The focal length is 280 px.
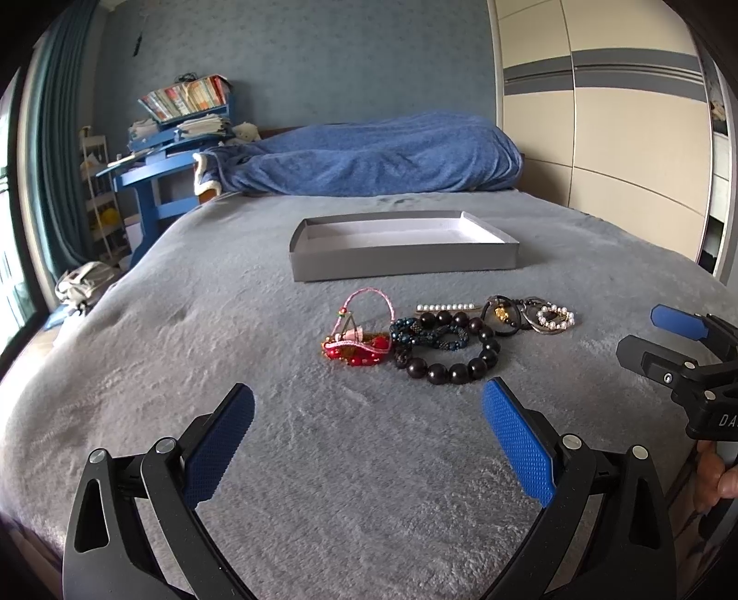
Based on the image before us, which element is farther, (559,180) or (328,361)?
(559,180)

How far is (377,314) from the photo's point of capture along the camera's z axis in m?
0.263

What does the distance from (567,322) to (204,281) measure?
0.432 m

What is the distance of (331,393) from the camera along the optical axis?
0.584ft

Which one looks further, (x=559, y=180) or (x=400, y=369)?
(x=559, y=180)

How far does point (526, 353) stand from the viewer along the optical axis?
200mm

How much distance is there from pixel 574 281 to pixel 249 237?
1.854 feet

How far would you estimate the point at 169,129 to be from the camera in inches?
46.34

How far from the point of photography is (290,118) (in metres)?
1.517

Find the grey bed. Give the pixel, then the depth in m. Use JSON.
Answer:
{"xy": [184, 332], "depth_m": 0.241}

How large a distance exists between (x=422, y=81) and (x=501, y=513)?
221.3 cm

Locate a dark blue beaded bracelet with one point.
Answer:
(429,334)

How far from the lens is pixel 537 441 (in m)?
0.065

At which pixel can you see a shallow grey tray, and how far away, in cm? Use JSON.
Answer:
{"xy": [401, 263], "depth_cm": 32.3}

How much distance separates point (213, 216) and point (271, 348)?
2.071ft

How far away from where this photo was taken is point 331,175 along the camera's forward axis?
101.3cm

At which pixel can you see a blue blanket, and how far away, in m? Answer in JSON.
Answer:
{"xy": [369, 157], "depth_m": 1.023}

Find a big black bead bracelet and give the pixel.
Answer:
(449,364)

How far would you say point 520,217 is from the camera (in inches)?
25.67

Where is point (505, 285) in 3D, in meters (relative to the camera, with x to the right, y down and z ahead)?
(0.161, -0.022, 0.309)

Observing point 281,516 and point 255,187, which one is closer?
point 281,516

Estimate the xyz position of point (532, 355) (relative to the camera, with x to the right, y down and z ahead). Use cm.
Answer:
(13.0, 4.0, 19.6)

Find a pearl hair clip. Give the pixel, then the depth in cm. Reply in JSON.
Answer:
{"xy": [444, 306], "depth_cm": 26.1}
